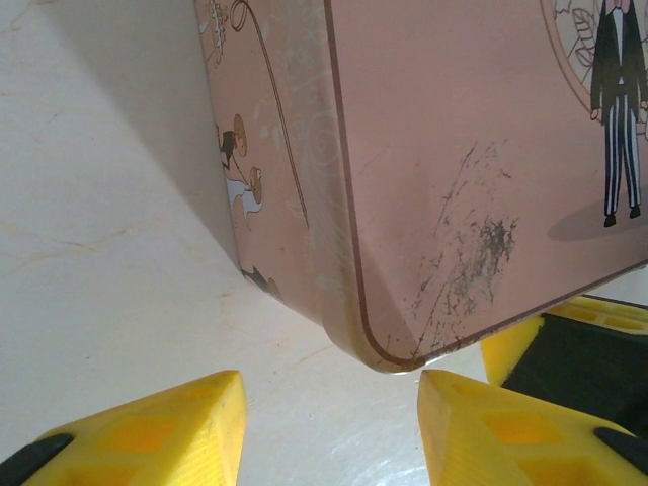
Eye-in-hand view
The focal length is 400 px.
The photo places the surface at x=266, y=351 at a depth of 162mm.
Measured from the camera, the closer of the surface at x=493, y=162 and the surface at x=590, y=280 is the surface at x=493, y=162.
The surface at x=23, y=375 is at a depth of 123mm.
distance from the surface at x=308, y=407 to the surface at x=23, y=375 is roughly 106mm
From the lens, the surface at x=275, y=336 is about 164mm away.
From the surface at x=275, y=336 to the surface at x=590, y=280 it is 113mm.
